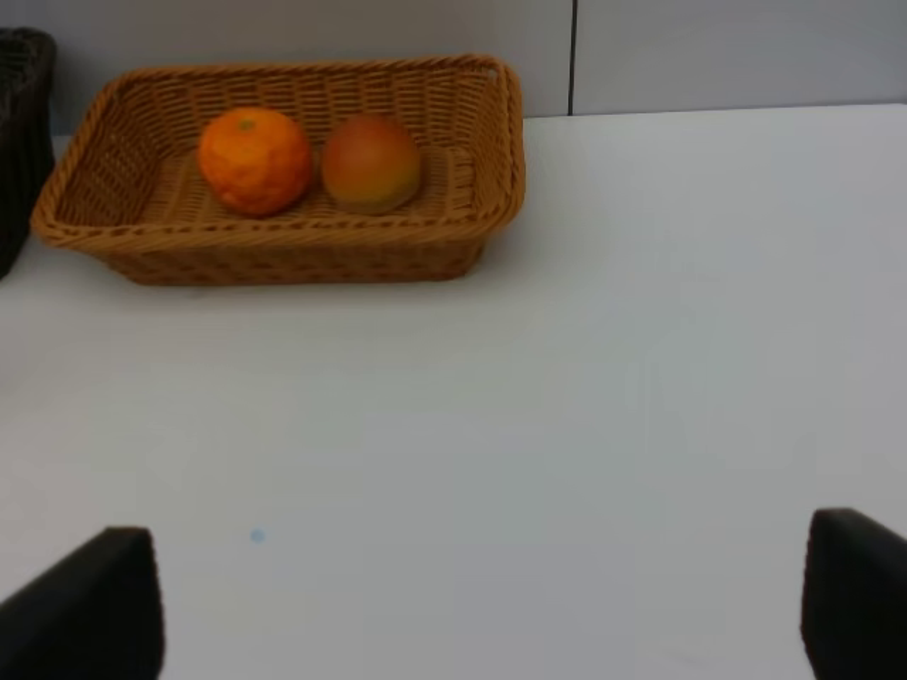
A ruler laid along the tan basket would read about 30.1 centimetres.
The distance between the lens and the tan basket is 53.1 centimetres.
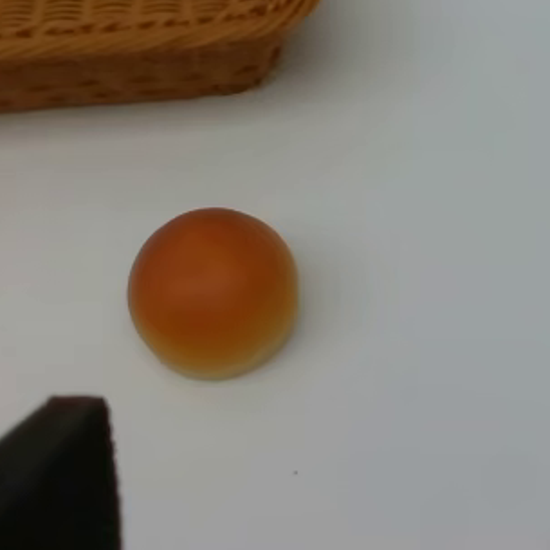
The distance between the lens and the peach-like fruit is 41.1 centimetres.
